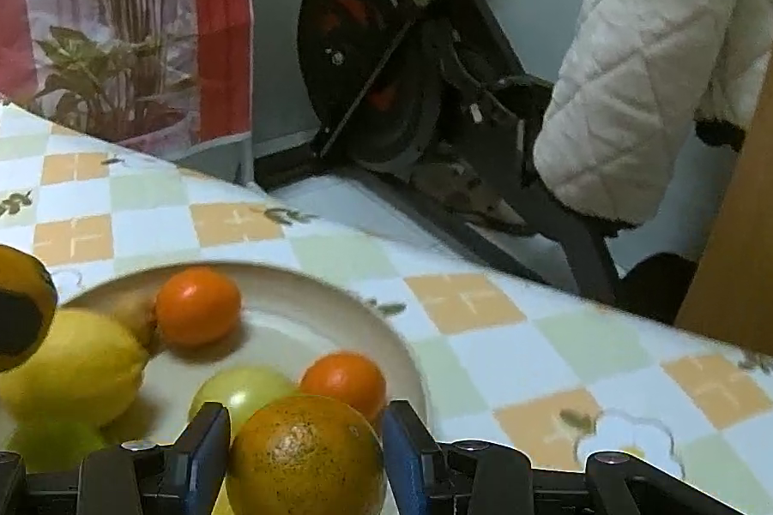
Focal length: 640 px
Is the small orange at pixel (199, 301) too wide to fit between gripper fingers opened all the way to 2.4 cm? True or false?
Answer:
true
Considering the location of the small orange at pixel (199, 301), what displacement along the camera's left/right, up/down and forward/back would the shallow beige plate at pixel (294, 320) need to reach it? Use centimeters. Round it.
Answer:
left by 5 cm, then up by 1 cm, then back by 2 cm
